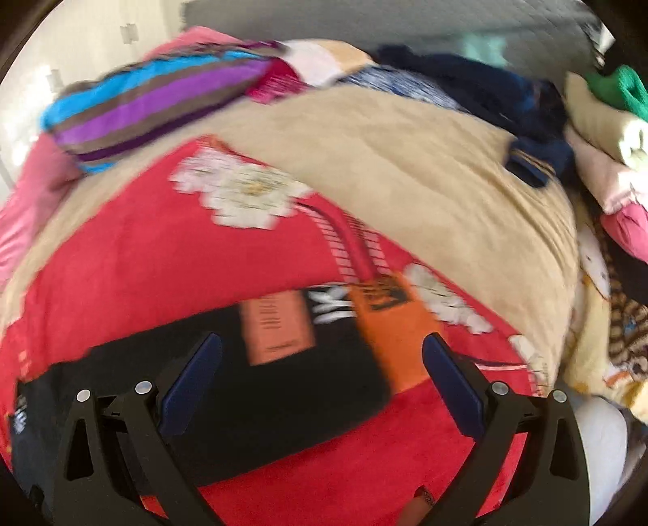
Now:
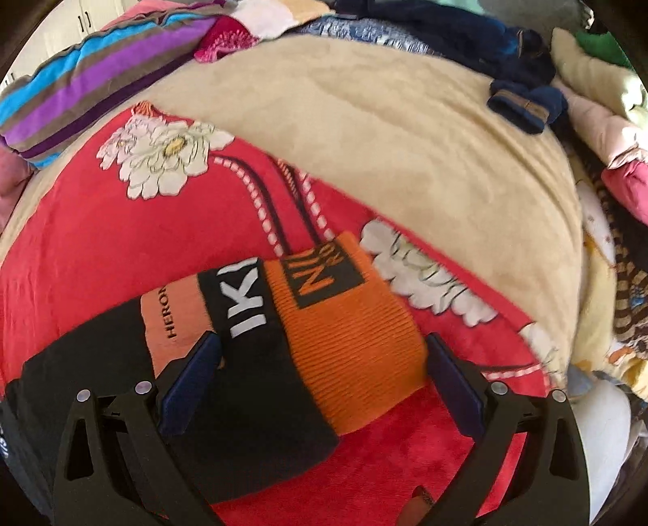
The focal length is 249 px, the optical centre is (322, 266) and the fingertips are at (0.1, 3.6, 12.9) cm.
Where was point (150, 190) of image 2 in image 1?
[241, 221]
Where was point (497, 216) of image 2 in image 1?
[499, 259]
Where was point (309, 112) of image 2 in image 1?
[363, 169]
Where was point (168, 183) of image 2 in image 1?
[258, 219]
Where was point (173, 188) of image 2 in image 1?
[263, 224]
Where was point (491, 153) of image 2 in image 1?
[501, 210]
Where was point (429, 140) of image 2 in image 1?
[454, 200]
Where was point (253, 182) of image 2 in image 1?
[329, 228]
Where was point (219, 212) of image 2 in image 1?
[301, 247]
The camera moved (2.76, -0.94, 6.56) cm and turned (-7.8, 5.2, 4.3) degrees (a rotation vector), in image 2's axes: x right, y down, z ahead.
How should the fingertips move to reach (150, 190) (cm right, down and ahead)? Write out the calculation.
Match in image 1: (241, 221)
Lens distortion: too large to triangulate
Depth by eye ~ 15.4 cm
Right of the camera ~ -13.4 cm
Down from the camera ~ -5.9 cm
From the fingertips = (right, down, depth) - fingertips = (-13.4, -5.9, 15.4) - (0.1, 3.6, 12.9) = (-13.5, -9.5, 2.5) cm
Would closing now pinch that exact spot? no
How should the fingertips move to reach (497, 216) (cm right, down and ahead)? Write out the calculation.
Match in image 1: (499, 259)
Lens distortion: too large to triangulate
Depth by eye ~ 14.4 cm
Right of the camera ~ 12.6 cm
Down from the camera ~ -3.6 cm
From the fingertips = (right, down, depth) - fingertips = (12.6, -3.6, 14.4) - (0.1, 3.6, 12.9) = (12.5, -7.2, 1.5) cm
Would closing now pinch that exact spot? no
